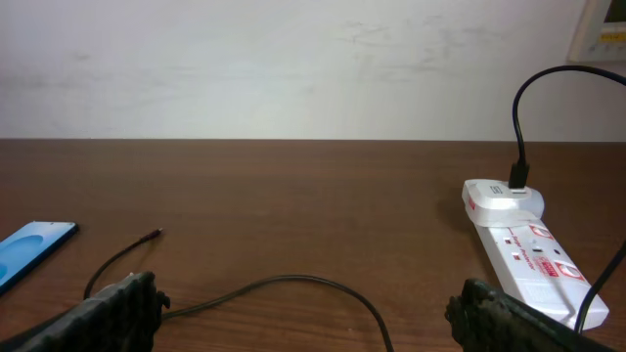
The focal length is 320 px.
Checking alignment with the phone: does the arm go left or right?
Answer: Left!
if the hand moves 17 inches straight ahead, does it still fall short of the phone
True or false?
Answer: false
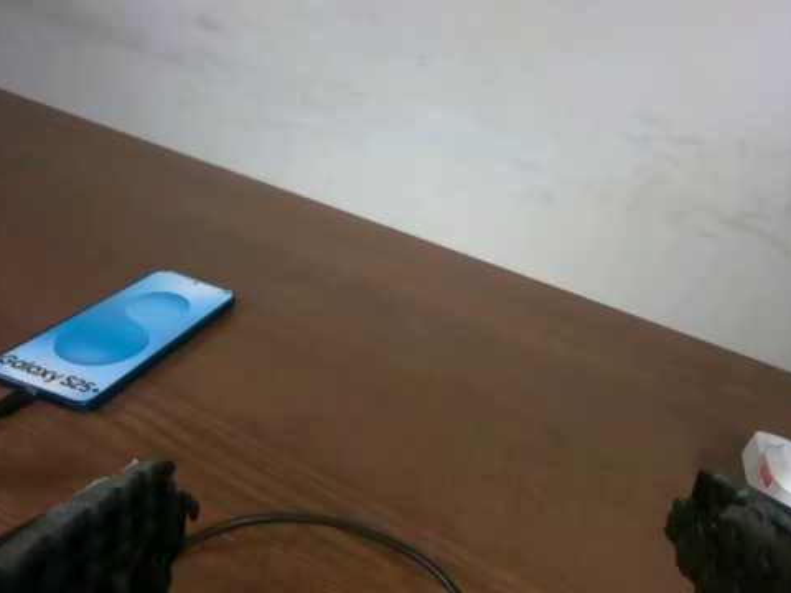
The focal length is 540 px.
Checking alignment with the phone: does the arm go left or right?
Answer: Left!
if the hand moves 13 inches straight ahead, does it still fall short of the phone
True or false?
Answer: false
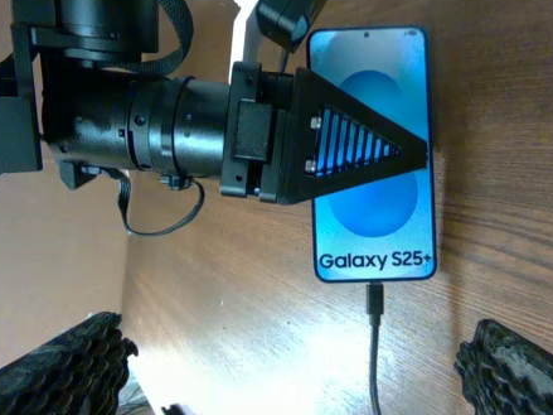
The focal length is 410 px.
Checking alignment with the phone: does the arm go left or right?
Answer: Right!
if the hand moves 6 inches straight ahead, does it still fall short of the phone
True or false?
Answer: false
